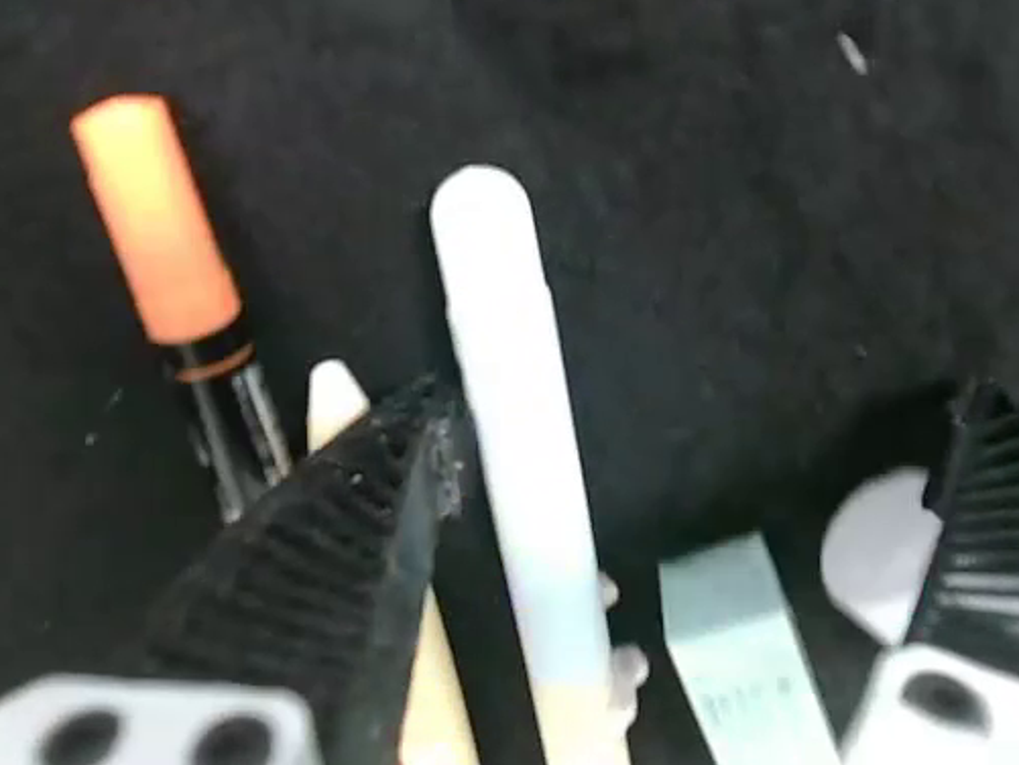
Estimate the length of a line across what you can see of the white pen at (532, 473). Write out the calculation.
True size ≈ 1.2 cm
Opposite edges: (485, 483), (581, 463)
Size in pixels = √((581 - 485)² + (483 - 463)²) = 98 px
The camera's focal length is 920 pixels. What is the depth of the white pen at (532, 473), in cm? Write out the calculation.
Distance = focal length · true size / size in pixels = 920 · 1.2 / 98 = 11.3 cm
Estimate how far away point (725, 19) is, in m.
0.103
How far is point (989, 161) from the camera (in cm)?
10.9
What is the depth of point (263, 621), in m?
0.087
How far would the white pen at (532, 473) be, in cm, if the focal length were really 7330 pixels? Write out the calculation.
Distance = focal length · true size / size in pixels = 7330 · 1.2 / 98 = 89.8 cm
